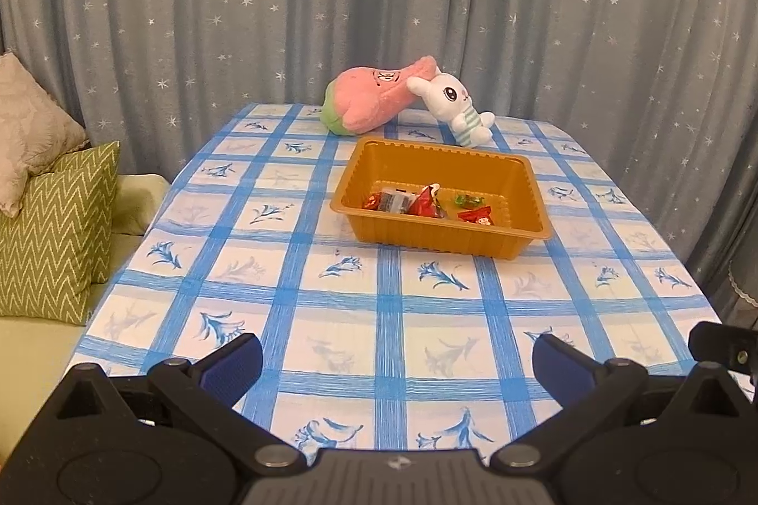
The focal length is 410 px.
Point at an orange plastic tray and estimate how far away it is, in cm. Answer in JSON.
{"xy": [503, 179], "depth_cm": 64.3}
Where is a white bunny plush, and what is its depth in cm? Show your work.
Position in the image: (444, 94)
Opposite edges: (431, 80), (488, 142)
Span in pixels = √((488 - 431)² + (142 - 80)²) = 84 px
True span ≈ 16.2 cm
Distance from the camera = focal length · true span / span in pixels = 410 · 16.2 / 84 = 79.1 cm
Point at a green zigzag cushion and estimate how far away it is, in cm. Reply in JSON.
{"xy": [102, 159], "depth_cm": 84.9}
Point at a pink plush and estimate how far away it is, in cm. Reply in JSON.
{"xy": [364, 97], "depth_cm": 74.5}
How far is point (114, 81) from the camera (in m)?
0.933
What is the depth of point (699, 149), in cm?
106.3
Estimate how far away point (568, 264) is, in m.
0.533
